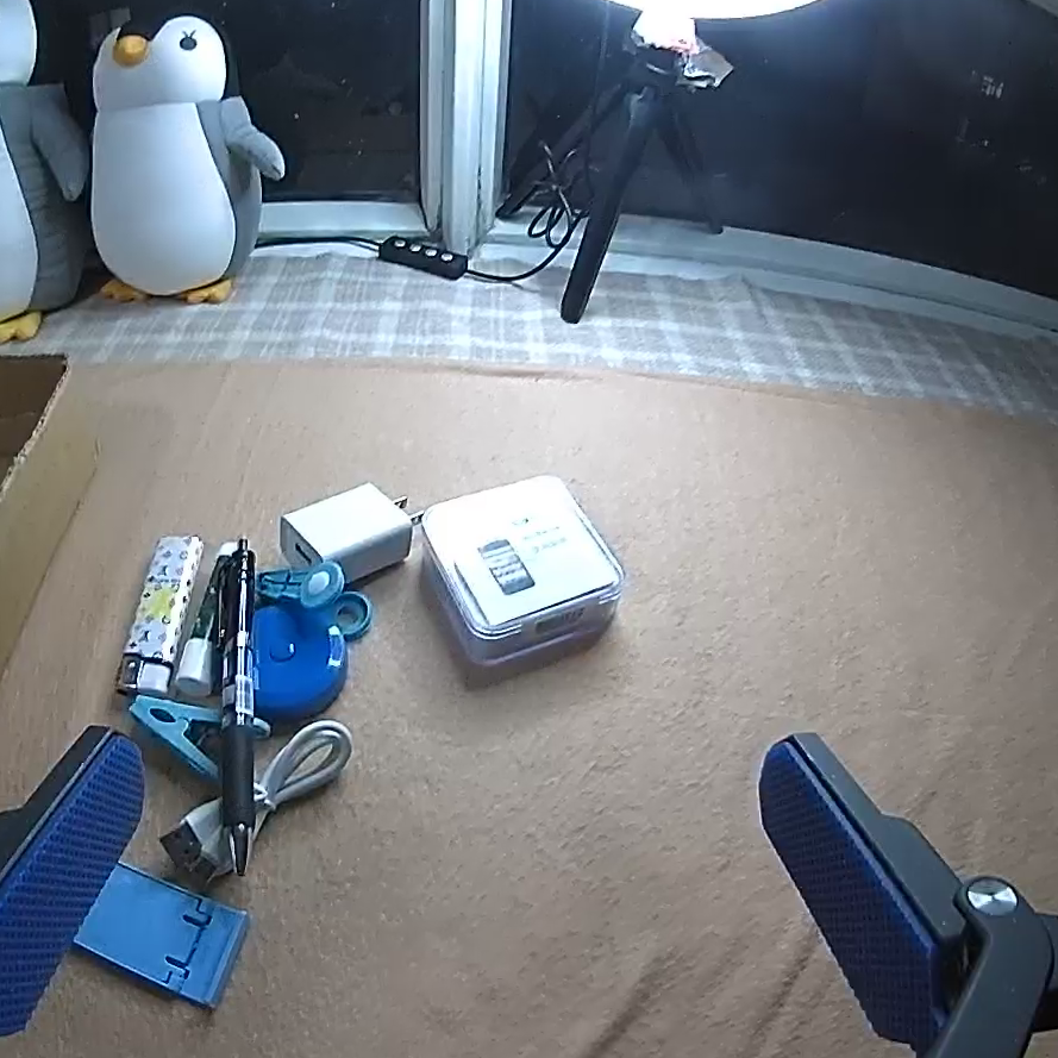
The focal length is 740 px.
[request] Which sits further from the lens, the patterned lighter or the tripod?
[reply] tripod
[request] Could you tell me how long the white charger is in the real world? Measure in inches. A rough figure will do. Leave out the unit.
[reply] 2
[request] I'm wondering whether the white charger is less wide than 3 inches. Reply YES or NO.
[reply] YES
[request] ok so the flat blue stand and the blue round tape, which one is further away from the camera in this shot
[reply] blue round tape
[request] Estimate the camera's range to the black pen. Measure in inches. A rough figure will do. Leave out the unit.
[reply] 10
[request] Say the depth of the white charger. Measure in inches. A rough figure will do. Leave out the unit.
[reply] 12
